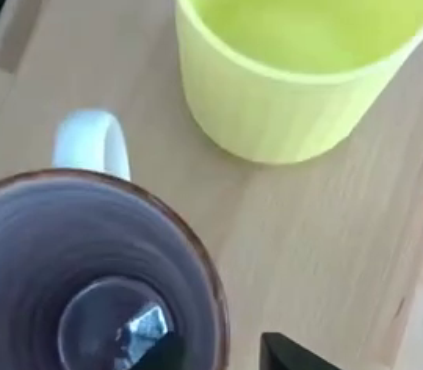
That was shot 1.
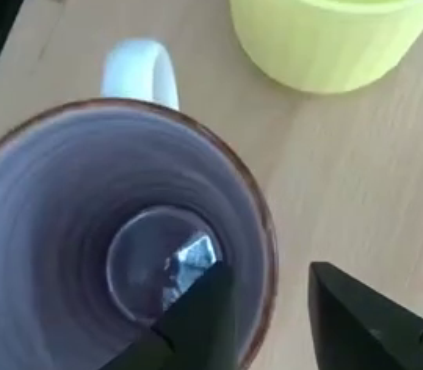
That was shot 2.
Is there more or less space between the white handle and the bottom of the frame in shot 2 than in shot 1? more
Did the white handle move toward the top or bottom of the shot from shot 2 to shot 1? bottom
